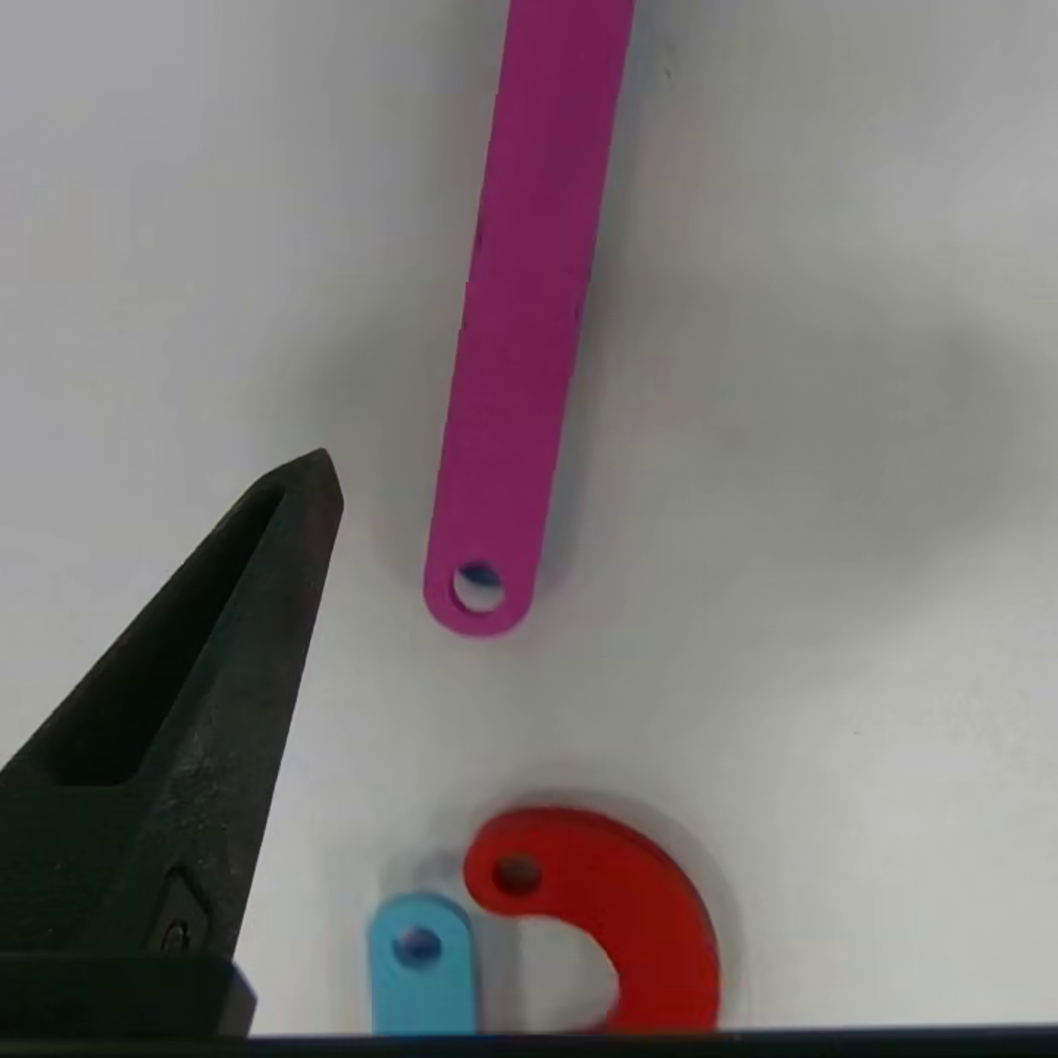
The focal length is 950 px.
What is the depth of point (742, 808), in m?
0.185
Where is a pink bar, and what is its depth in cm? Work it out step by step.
Pixel: (519, 379)
Endpoints: (464, 304), (579, 322)
Apparent size = √((579 - 464)² + (322 - 304)²) = 116 px
Actual size ≈ 1.9 cm
Distance = focal length · actual size / apparent size = 950 · 1.9 / 116 = 15.6 cm
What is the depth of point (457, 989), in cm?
18.2
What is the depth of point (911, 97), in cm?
16.7
